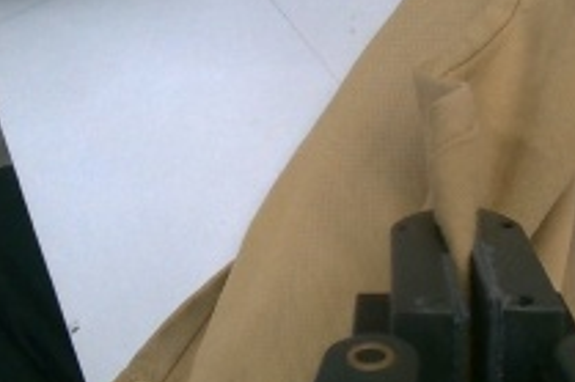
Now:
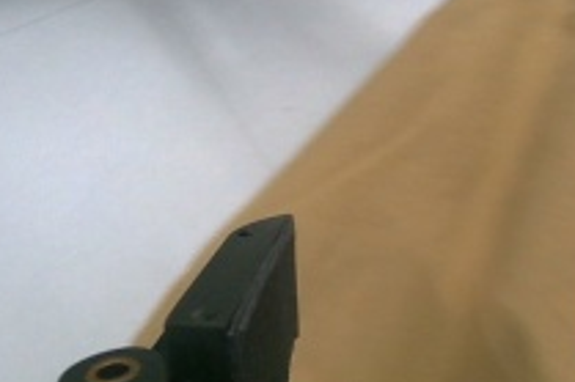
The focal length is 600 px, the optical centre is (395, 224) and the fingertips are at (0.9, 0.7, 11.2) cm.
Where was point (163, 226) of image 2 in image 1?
[245, 139]
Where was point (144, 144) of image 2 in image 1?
[222, 69]
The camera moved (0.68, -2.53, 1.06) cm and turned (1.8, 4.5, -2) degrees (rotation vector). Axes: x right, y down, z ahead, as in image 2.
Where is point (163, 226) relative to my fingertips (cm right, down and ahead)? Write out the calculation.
Match in image 1: (245, 139)
Lens distortion: small
Without the rotation = (245, 139) rotated by (-1.8, -4.5, 2) degrees = (197, 150)
Disparity in y = 150 - 226 = -76 px
Pixels from centre = 150 - 224 = -74 px
Depth = (focal length × move down - pixels from centre × move ahead) / disparity = (600 × (-2.53) - (-74) × 1.06) / (-76) = (-1518 - (-78.44)) / (-76) = -1439.56 / (-76) = 18.9 cm
Right of the camera = (x - centre x) × depth / focal length = (163 - 395) × 18.9 / 600 = -7.3 cm
Down from the camera = (y - centre y) × depth / focal length = (226 - 224) × 18.9 / 600 = 0.1 cm
Offset = (right, down, depth) - fingertips = (-7.3, 0.1, 18.9) - (0.9, 0.7, 11.2) = (-8.2, -0.6, 7.7) cm
If I closed now, would that point be between the fingertips? no
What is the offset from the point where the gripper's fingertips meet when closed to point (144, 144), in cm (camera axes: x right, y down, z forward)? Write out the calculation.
Match in image 1: (222, 69)
Lens distortion: small
Without the rotation = (222, 69) rotated by (-1.8, -4.5, 2) degrees = (177, 78)
Disparity in y = 78 - 144 = -66 px
Pixels from centre = 78 - 224 = -146 px
Depth = (focal length × move down - pixels from centre × move ahead) / disparity = (600 × (-2.53) - (-146) × 1.06) / (-66) = (-1518 - (-154.76)) / (-66) = -1363.24 / (-66) = 20.7 cm
Right of the camera = (x - centre x) × depth / focal length = (144 - 395) × 20.7 / 600 = -8.7 cm
Down from the camera = (y - centre y) × depth / focal length = (144 - 224) × 20.7 / 600 = -2.8 cm
Offset = (right, down, depth) - fingertips = (-8.7, -2.8, 20.7) - (0.9, 0.7, 11.2) = (-9.6, -3.5, 9.5) cm
If I closed now, would that point be between the fingertips? no
